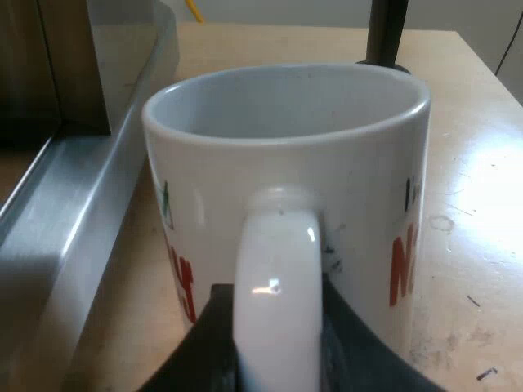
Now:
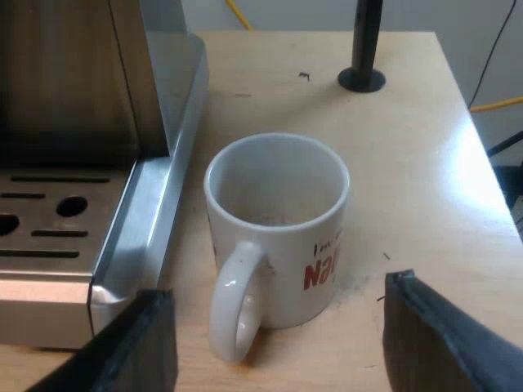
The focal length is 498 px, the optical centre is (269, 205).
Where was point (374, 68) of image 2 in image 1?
[396, 61]
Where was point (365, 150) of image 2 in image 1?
hidden
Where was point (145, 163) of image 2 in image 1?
[68, 142]
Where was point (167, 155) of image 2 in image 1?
[106, 134]
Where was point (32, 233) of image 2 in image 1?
out of view
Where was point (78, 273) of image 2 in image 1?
out of view
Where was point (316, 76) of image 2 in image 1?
hidden
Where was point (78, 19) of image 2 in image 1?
out of view
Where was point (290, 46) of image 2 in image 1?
[283, 40]
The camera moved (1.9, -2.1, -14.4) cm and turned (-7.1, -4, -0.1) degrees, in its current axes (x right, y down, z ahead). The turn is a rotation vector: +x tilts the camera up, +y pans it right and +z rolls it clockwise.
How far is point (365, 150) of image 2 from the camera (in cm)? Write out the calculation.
Same point in image 1: hidden, so can't triangulate
Estimated depth: about 43.9 cm
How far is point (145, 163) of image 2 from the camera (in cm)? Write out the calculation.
Same point in image 1: (68, 142)
Lens distortion: small
Corrected for the turn = (68, 142) rotated by (7.1, 4, 0.1) degrees = (103, 80)
Parallax in y = 80 - 163 = -83 px
Pixels from centre = 80 - 205 = -125 px
Depth = (focal length * move down - pixels from centre * move ahead) / parallax = (498 * (-2.1) - (-125) * (-14.4)) / (-83) = (-1045.8 - 1800) / (-83) = -2845.8 / (-83) = 34.3 cm
